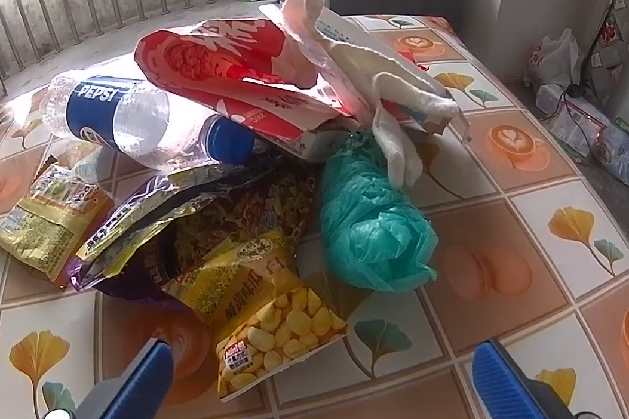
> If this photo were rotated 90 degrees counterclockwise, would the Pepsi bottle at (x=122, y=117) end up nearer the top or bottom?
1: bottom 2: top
1: bottom
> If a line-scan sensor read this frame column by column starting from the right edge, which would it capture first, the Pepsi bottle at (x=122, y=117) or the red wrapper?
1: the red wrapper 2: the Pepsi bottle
1: the red wrapper
